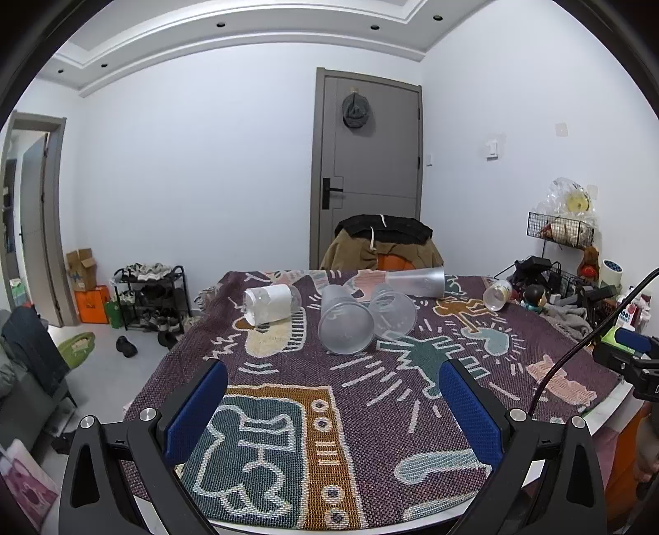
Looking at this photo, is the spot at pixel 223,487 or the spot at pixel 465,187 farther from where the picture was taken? the spot at pixel 465,187
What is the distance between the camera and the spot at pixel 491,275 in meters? 1.14m
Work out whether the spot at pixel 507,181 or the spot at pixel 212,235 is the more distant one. the spot at pixel 212,235
